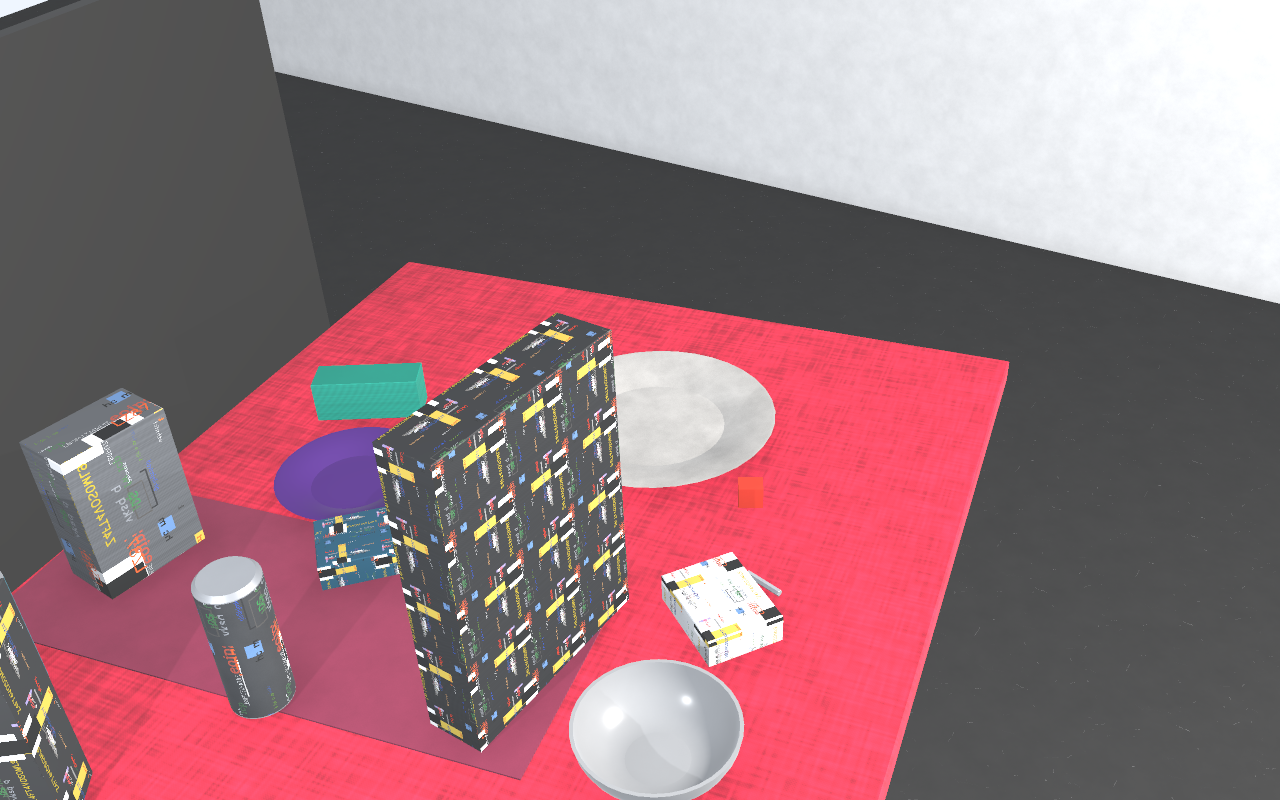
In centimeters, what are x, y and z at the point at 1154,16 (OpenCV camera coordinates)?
(120.9, -90.1, 279.3)

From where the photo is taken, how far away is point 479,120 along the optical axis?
166.60 inches

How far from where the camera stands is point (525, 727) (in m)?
0.942

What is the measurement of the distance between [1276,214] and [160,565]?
8.841 feet

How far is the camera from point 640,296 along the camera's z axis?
3114 millimetres

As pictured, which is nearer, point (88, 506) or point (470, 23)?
point (88, 506)

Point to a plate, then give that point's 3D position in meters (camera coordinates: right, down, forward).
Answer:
(332,475), at (-0.316, 0.078, 1.222)

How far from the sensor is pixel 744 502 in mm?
1155

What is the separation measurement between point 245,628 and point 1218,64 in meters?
2.659

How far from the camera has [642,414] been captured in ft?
4.240

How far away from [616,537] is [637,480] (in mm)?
179

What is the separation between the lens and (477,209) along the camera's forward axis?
142.00 inches

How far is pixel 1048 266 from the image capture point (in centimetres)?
315.5

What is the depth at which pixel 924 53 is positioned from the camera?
3.164 m

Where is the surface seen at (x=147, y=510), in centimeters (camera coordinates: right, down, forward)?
(-45.0, 10.1, 108.6)

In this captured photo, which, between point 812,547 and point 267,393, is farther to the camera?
point 267,393

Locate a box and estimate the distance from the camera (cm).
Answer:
(354, 548), 108.7 cm

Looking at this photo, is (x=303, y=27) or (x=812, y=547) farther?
(x=303, y=27)

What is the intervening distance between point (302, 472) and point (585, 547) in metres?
0.396
